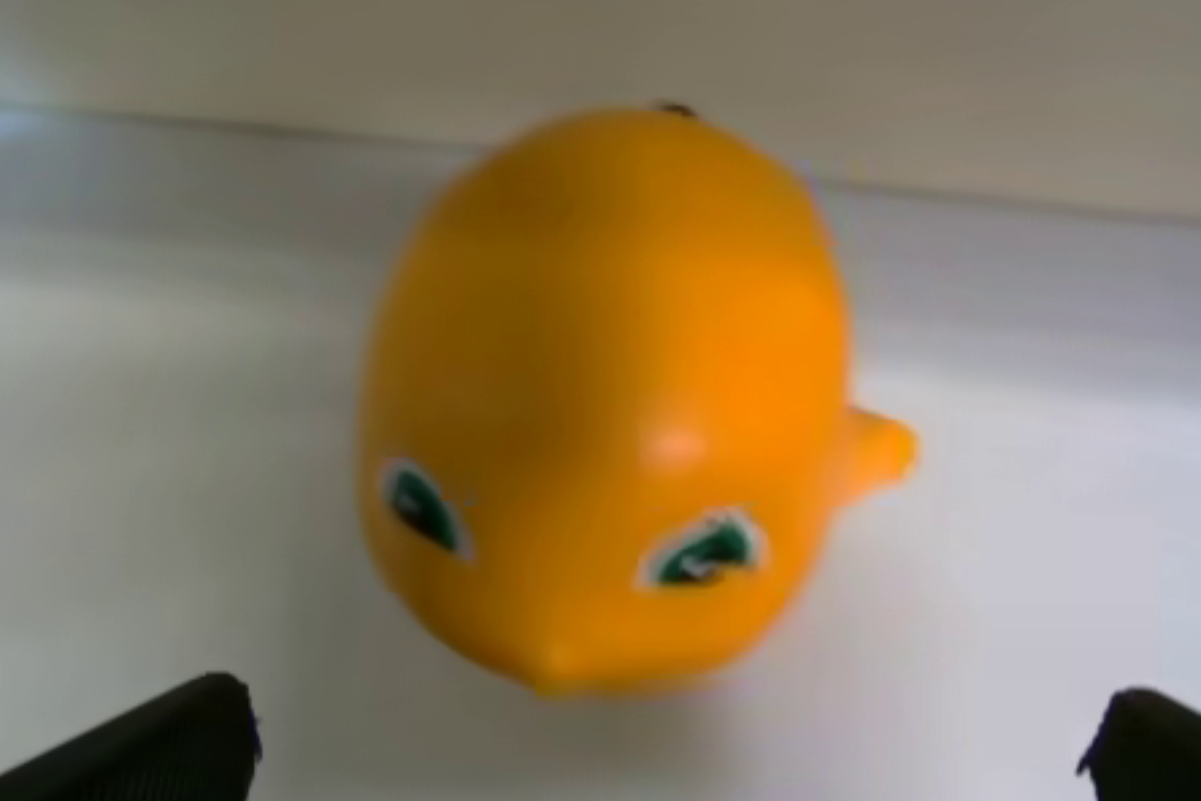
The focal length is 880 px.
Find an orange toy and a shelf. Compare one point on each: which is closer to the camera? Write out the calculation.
Orange toy: pixel (612, 393), depth ~ 7.9 cm
Shelf: pixel (1180, 529), depth ~ 21.2 cm
Compare the depths: 7.9 < 21.2
Closer: orange toy
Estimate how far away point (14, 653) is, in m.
0.20
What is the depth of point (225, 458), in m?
0.22
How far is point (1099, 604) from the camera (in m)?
0.20
